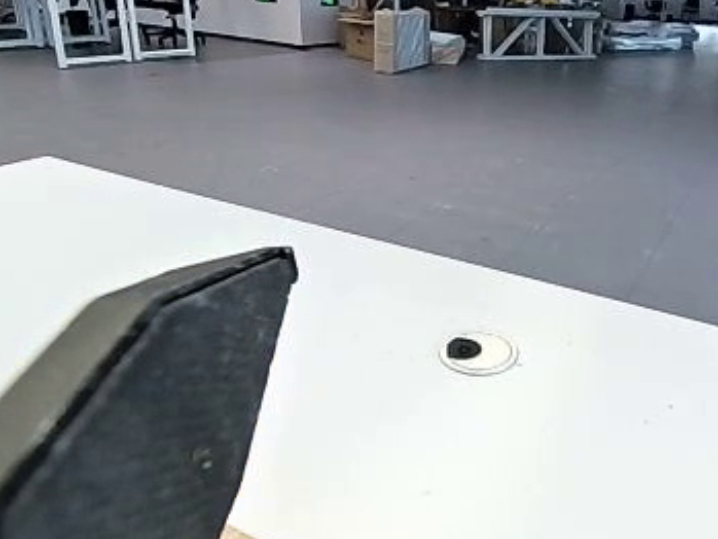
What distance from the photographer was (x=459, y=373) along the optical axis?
1.444 feet

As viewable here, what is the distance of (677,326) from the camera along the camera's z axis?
18.51 inches

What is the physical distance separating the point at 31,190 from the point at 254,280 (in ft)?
2.61

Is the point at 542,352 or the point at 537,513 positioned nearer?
the point at 537,513

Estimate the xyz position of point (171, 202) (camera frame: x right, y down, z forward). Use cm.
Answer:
(-20.2, -7.6, 75.9)

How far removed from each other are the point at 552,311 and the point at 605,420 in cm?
13.5

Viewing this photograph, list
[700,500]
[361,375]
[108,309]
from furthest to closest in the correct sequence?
[361,375]
[700,500]
[108,309]

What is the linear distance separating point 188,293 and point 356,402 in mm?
352

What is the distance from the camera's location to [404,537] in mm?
322

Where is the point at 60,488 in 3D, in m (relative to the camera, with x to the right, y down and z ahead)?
(-0.025, 0.018, 0.062)

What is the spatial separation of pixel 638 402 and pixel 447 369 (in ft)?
0.44

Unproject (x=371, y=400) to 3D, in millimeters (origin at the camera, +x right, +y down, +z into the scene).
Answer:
(9, 85, 420)

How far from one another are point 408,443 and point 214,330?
12.44 inches

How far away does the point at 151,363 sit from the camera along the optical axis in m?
0.07

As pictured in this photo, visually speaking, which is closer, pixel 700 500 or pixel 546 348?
pixel 700 500

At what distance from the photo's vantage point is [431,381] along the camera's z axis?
0.43m

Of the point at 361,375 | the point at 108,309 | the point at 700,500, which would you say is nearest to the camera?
the point at 108,309

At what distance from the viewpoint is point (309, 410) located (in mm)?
417

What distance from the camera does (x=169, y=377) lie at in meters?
0.07

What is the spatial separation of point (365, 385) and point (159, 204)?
0.41m

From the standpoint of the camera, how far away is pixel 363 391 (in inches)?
16.93

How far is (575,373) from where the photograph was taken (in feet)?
1.41

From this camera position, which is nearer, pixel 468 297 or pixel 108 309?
pixel 108 309
